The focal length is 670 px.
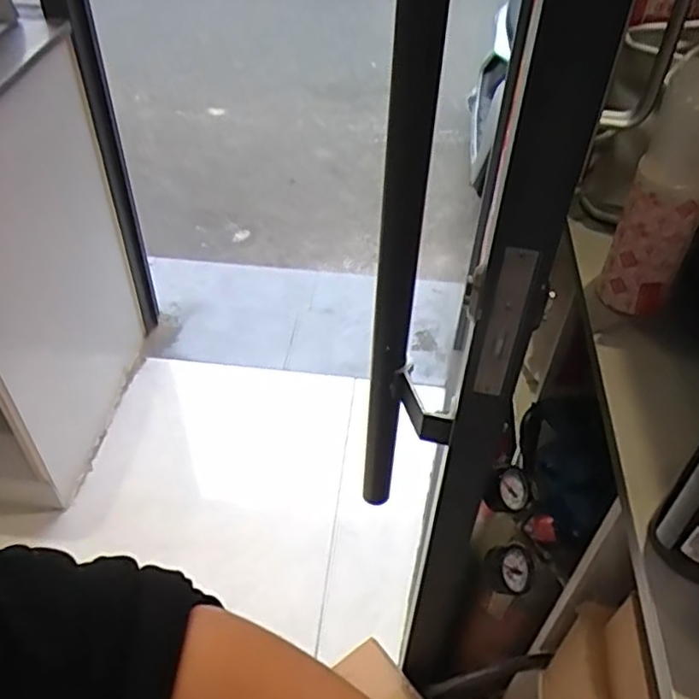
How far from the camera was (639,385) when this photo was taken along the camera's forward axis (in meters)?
0.616

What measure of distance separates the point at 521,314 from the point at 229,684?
1.200 ft

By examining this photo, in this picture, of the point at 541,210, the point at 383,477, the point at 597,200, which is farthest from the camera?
the point at 383,477

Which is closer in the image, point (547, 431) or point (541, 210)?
point (541, 210)

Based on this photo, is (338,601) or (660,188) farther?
(338,601)

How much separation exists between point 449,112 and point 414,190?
2.333 metres

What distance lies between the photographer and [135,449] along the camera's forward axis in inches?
63.53

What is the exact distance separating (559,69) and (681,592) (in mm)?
359

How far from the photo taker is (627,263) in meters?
0.633

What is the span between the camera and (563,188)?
46.3cm

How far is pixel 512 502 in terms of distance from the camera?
0.747 meters

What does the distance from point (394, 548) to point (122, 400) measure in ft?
2.637

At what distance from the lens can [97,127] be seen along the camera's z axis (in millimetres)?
1147

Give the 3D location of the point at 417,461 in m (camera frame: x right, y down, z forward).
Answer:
(0.136, 0.224, 1.347)

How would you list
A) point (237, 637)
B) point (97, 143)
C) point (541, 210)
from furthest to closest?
point (97, 143) → point (541, 210) → point (237, 637)

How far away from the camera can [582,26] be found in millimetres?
405

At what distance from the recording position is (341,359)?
1819 millimetres

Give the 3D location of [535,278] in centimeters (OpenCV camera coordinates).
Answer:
(13.8, -5.3, 49.8)

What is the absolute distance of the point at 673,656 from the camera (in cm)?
43.5

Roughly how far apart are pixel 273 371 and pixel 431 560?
102.5 centimetres

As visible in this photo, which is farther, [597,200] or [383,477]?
[383,477]

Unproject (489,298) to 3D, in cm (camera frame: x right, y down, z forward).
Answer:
(10.9, -4.0, 52.5)

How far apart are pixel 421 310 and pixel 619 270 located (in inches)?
60.49
